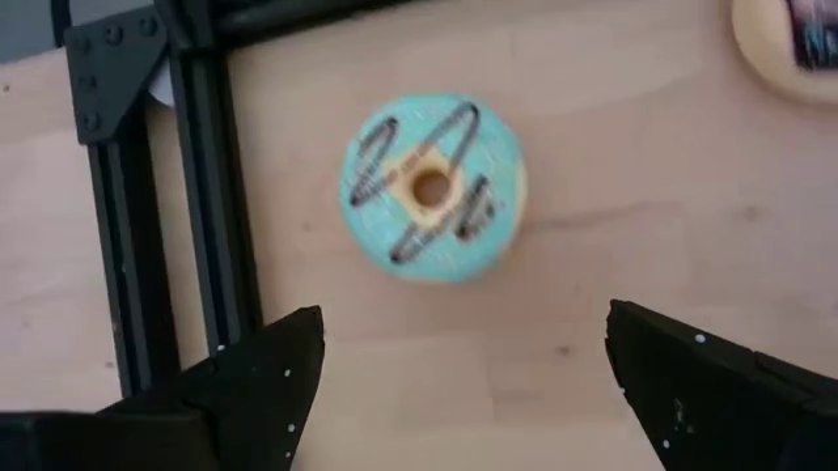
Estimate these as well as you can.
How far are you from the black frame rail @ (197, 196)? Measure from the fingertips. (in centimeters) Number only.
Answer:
16
